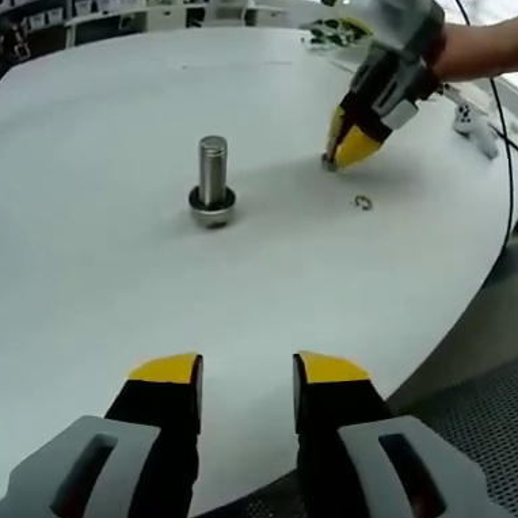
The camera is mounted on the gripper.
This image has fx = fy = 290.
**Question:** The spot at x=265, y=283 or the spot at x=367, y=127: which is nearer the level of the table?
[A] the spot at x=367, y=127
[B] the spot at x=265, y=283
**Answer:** B

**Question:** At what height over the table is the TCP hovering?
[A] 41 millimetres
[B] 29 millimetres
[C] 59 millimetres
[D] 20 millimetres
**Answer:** A

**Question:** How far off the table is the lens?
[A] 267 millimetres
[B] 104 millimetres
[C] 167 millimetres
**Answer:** C

